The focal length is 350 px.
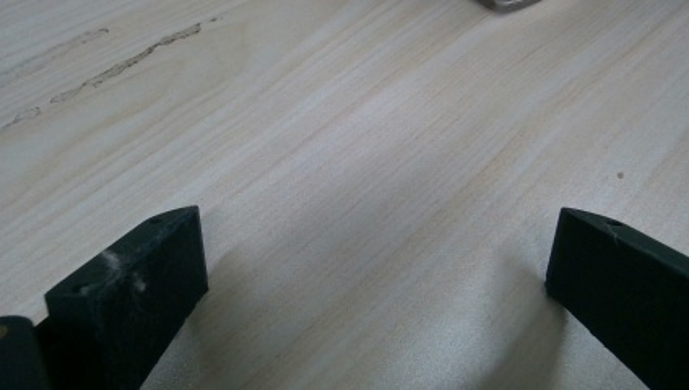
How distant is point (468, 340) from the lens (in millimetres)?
92

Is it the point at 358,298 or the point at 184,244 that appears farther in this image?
the point at 358,298

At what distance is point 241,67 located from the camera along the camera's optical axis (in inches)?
5.29

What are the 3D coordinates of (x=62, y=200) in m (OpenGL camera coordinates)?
(-0.088, -0.002, -0.109)

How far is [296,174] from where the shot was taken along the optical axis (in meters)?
0.11

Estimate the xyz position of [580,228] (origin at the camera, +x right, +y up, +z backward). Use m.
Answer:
(0.052, -0.007, -0.077)

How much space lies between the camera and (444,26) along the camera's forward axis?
0.14 metres

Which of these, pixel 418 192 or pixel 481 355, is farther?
pixel 418 192

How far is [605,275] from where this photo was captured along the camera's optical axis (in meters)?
0.07

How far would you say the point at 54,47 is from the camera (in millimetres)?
139

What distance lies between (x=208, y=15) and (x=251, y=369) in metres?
0.14

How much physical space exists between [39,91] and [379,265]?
0.454 ft

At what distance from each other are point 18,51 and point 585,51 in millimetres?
224

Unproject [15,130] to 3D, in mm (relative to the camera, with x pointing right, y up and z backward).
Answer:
(-114, 22, -121)

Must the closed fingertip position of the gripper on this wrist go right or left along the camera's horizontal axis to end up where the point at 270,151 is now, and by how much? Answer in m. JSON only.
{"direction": "left", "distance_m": 0.034}

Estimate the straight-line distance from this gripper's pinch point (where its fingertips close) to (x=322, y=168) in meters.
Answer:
0.02

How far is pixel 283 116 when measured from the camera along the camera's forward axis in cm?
12.4

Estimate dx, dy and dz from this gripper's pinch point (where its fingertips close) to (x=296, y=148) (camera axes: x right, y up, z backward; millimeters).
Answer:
(-26, 23, -5)

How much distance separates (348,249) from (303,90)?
0.206ft

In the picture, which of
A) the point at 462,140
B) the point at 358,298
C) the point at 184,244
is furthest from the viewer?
the point at 462,140

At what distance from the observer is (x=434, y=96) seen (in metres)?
0.13

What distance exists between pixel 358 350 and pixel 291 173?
0.06 metres

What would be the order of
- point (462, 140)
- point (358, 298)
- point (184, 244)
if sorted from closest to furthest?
point (184, 244)
point (358, 298)
point (462, 140)

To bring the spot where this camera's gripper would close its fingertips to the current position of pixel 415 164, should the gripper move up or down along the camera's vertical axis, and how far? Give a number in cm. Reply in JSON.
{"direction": "up", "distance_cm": 1.7}

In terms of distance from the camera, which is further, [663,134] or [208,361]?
[663,134]

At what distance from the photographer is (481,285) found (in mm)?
98

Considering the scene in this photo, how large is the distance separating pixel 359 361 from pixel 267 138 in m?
0.07
